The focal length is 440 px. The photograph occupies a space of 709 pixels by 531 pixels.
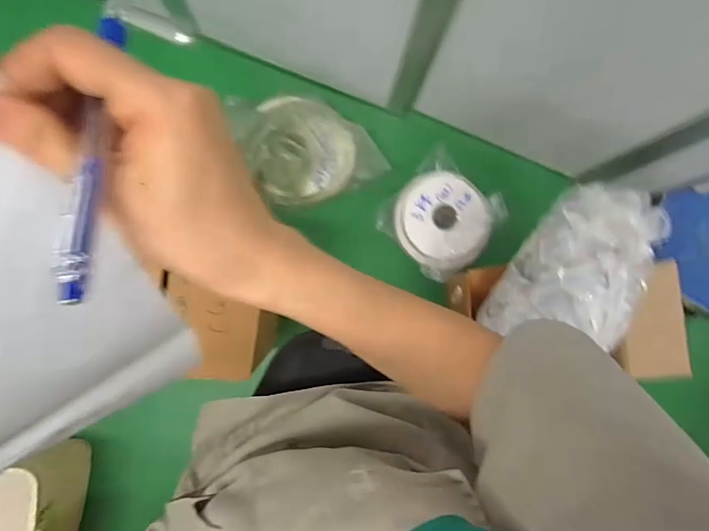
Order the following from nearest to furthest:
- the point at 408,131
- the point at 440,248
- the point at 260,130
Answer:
the point at 260,130 < the point at 440,248 < the point at 408,131

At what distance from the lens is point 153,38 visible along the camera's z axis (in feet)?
4.155

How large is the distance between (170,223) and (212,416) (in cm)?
29.4

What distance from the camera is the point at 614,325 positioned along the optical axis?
0.978 metres

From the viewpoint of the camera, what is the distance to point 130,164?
185 millimetres

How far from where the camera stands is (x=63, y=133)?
7.23 inches

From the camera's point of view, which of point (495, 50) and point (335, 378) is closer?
point (335, 378)

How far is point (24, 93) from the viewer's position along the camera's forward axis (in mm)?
176

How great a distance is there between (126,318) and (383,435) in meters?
0.212

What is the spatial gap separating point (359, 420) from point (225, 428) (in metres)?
0.146

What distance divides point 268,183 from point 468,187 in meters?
0.624

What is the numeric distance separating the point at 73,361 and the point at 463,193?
1.242m

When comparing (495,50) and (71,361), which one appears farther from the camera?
(495,50)

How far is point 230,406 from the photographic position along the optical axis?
1.398ft

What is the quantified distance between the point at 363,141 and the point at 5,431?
1.272 metres

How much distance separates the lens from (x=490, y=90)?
1.245 metres

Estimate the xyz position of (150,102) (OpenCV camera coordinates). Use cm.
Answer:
(-7.7, -6.3, 17.7)

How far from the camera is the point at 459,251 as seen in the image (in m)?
1.370

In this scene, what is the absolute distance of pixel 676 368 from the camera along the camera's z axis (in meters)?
1.212

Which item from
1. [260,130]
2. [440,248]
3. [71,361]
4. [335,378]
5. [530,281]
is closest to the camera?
[71,361]

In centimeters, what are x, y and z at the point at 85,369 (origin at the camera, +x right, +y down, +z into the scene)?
(-18.2, 7.2, 32.0)

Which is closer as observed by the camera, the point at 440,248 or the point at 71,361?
the point at 71,361

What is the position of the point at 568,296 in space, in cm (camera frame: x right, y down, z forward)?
(50.4, 7.4, 97.9)
